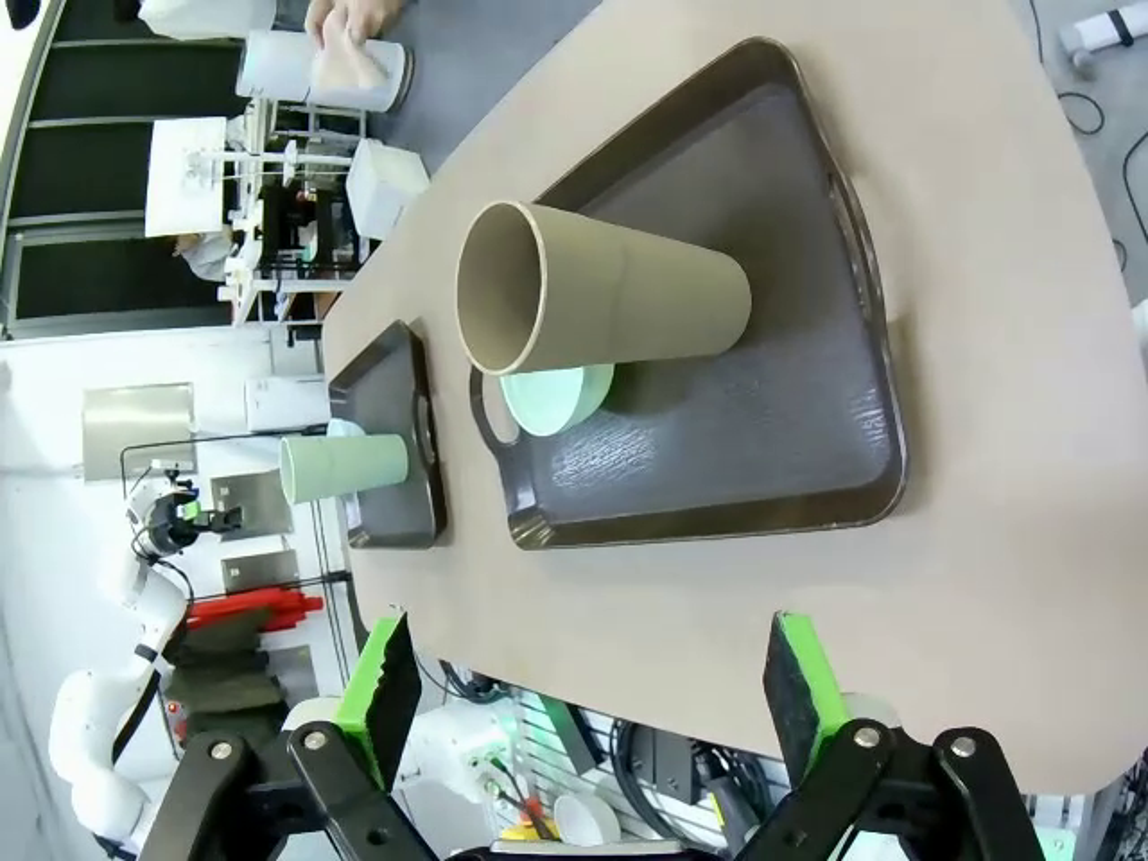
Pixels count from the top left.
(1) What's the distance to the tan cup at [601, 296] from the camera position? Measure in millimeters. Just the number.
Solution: 295
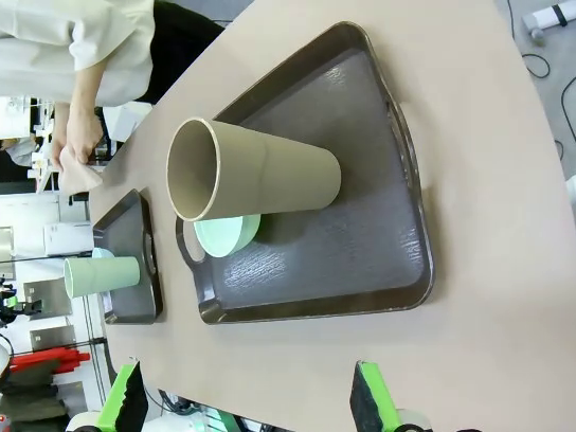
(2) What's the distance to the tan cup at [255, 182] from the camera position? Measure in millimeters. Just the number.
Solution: 300
